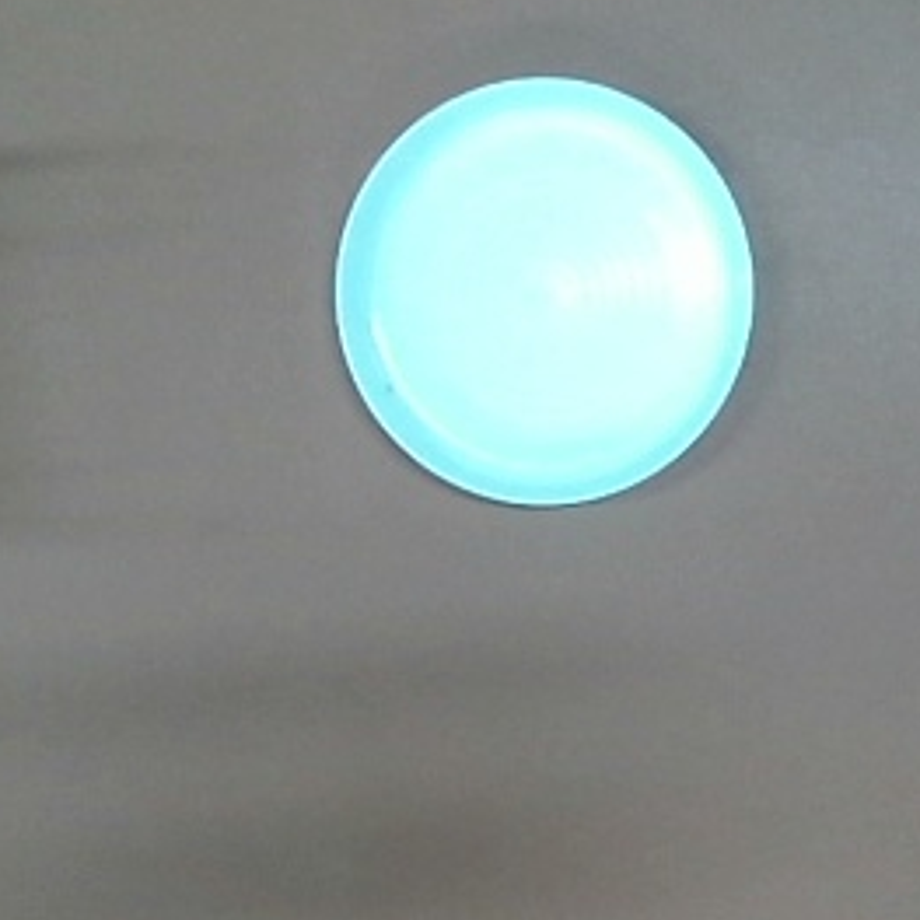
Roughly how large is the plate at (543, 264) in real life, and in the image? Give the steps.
Physical size ~ 18.8 cm
Opposite edges: (543, 78), (543, 505)
Size in pixels = 505 - 78 = 427 px
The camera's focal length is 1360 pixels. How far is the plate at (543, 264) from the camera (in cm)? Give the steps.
Distance = focal length * physical size / size in pixels = 1360 * 18.8 / 427 = 59.9 cm
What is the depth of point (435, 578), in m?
0.636
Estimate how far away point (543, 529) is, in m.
0.630
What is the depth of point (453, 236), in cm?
60.9
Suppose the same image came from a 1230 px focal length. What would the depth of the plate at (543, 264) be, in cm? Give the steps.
Distance = focal length * physical size / size in pixels = 1230 * 18.8 / 427 = 54.2 cm
